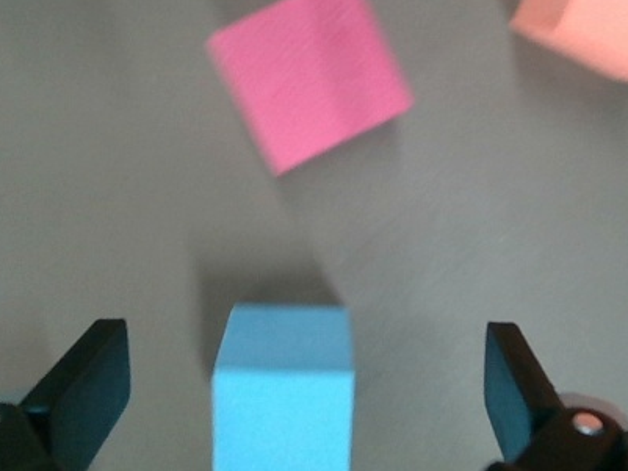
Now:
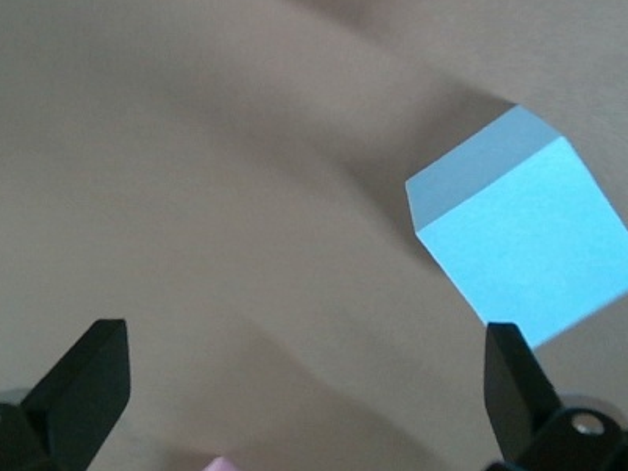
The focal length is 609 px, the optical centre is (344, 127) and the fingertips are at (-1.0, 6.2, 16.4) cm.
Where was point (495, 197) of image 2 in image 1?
[279, 384]
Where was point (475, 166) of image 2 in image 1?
[285, 343]
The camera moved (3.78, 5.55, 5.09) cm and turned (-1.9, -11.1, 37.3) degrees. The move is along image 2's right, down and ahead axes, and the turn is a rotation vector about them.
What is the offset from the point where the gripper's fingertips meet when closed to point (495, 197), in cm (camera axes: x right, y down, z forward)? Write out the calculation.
In image 1: (279, 384)
Lens distortion: small
Without the rotation = (279, 384) rotated by (1.9, 11.1, -37.3) degrees = (554, 317)
Disparity in y = 317 − 197 = 120 px
Pixels from centre = 317 − 127 = 190 px
Depth = (focal length × move down − pixels from centre × move ahead) / disparity = (609 × 5.55 − 190 × 5.09) / 120 = (3379.95 − 967.1) / 120 = 2412.85 / 120 = 20.1 cm
Right of the camera = (x − centre x) × depth / focal length = (495 − 344) × 20.1 / 609 = 5.0 cm
Down from the camera = (y − centre y) × depth / focal length = (197 − 127) × 20.1 / 609 = 2.3 cm
Offset = (right, down, depth) − fingertips = (5.0, 2.3, 20.1) − (-1.0, 6.2, 16.4) = (6.0, -3.9, 3.7) cm
Between the fingers? no
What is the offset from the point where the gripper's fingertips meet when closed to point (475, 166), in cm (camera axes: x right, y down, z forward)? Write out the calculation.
In image 1: (285, 343)
Lens distortion: small
Without the rotation = (285, 343) rotated by (1.9, 11.1, -37.3) degrees = (534, 280)
Disparity in y = 280 − 166 = 114 px
Pixels from centre = 280 − 127 = 153 px
Depth = (focal length × move down − pixels from centre × move ahead) / disparity = (609 × 5.55 − 153 × 5.09) / 114 = (3379.95 − 778.77) / 114 = 2601.18 / 114 = 22.8 cm
Right of the camera = (x − centre x) × depth / focal length = (475 − 344) × 22.8 / 609 = 4.9 cm
Down from the camera = (y − centre y) × depth / focal length = (166 − 127) × 22.8 / 609 = 1.5 cm
Offset = (right, down, depth) − fingertips = (4.9, 1.5, 22.8) − (-1.0, 6.2, 16.4) = (5.9, -4.7, 6.4) cm
Between the fingers? no
